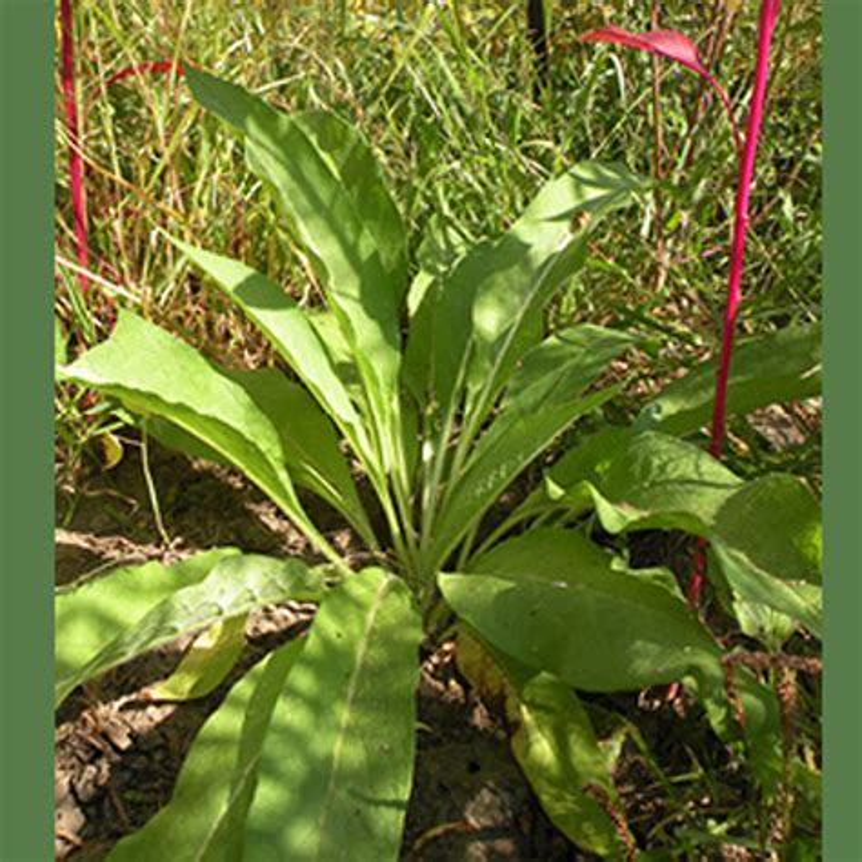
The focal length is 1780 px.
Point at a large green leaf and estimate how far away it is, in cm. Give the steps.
Location: (333, 224)
Endpoints: (199, 71), (391, 461)
Apparent size = sqrt((391 - 199)^2 + (461 - 71)^2) = 435 px
Actual size: about 25.0 cm
Depth = focal length * actual size / apparent size = 1780 * 25.0 / 435 = 102.3 cm
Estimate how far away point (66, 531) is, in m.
1.047
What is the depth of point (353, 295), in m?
1.025
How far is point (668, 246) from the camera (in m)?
1.183
